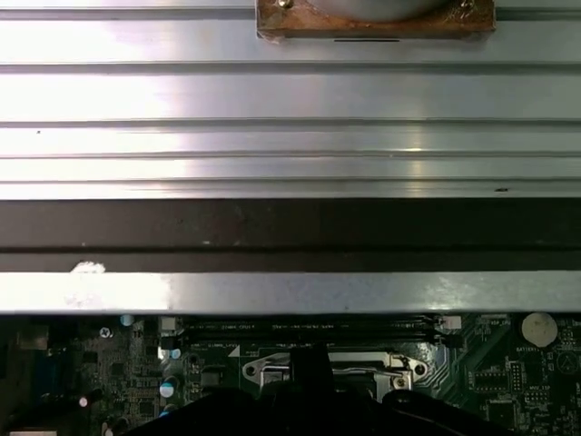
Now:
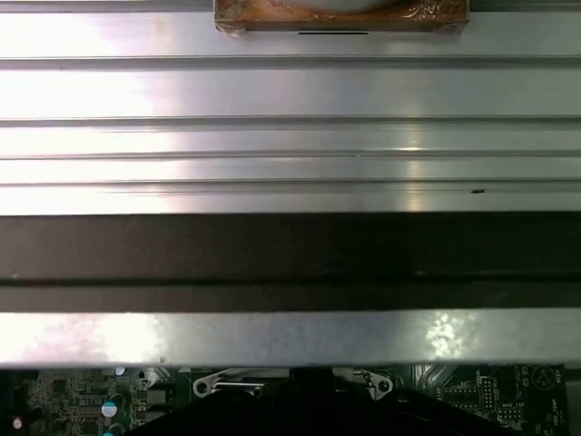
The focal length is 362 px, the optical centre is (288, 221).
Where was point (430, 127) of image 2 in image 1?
[457, 129]
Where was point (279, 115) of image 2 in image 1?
[315, 117]
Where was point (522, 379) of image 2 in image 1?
[548, 364]
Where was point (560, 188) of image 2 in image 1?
[579, 187]
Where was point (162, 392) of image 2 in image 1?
[215, 375]
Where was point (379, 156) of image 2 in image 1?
[409, 156]
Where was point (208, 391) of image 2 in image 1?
[257, 374]
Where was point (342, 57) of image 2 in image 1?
[375, 63]
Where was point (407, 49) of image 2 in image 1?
[435, 56]
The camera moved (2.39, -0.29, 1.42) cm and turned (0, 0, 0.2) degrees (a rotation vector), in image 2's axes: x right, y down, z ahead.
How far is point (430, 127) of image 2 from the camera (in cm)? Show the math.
In image 1: (457, 129)
Lens distortion: small
Corrected for the turn = (457, 129) rotated by (0, 0, -0.2) degrees = (457, 128)
Parallax in x = 457 - 430 = 27 px
Pixels from centre = 457 - 288 = 169 px
Depth = (focal length * move right - pixels from centre * move ahead) / parallax = (362 * 2.39 - 169 * 1.42) / 27 = (865.18 - 239.98) / 27 = 625.2 / 27 = 23.2 cm
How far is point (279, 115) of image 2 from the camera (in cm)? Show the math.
In image 1: (315, 117)
Lens distortion: small
Corrected for the turn = (315, 117) rotated by (0, 0, -0.2) degrees = (315, 117)
Parallax in x = 315 - 279 = 36 px
Pixels from centre = 315 - 288 = 27 px
Depth = (focal length * move right - pixels from centre * move ahead) / parallax = (362 * 2.39 - 27 * 1.42) / 36 = (865.18 - 38.34) / 36 = 826.84 / 36 = 23.0 cm
